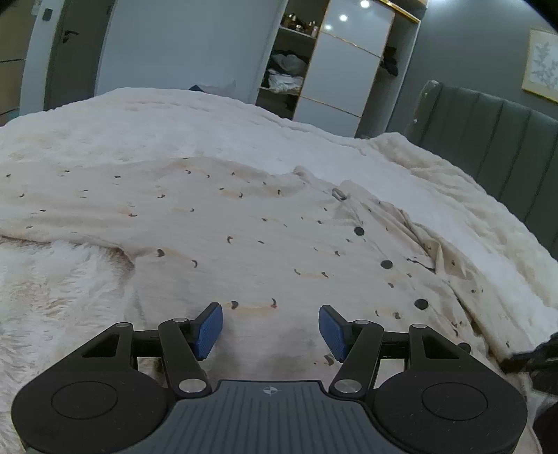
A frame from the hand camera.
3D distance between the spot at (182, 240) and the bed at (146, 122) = 53.3 centimeters
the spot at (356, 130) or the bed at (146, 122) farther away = The spot at (356, 130)
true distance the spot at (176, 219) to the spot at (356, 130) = 228.9 centimeters
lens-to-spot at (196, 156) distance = 43.2 centimeters
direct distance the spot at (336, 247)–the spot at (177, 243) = 17.6 centimeters
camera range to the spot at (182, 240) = 22.2 centimeters
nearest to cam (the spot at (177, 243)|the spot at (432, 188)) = The spot at (177, 243)
